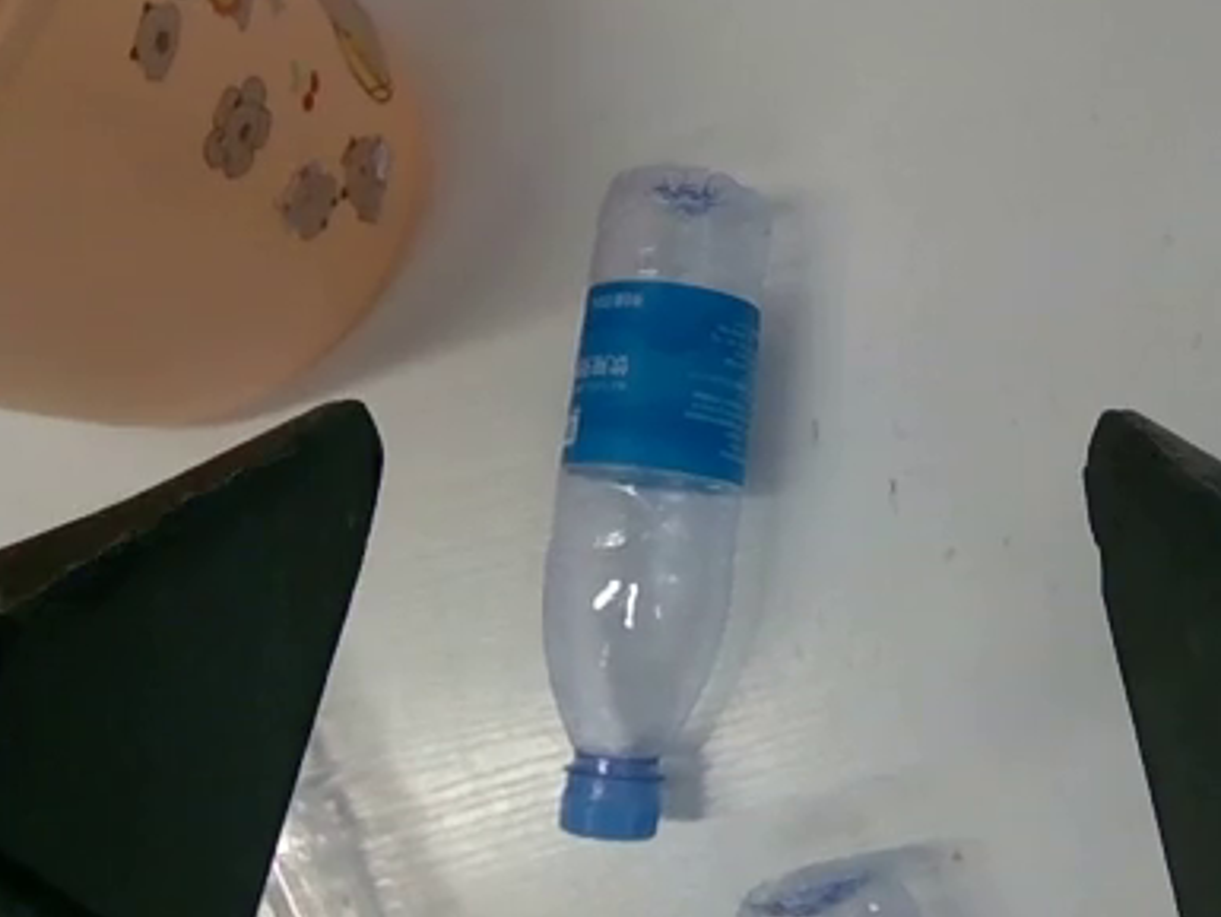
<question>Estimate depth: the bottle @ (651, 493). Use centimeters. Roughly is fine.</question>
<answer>About 41 cm.</answer>
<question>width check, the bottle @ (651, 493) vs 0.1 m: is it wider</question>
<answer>No.</answer>
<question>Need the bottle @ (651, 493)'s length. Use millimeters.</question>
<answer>About 220 mm.</answer>
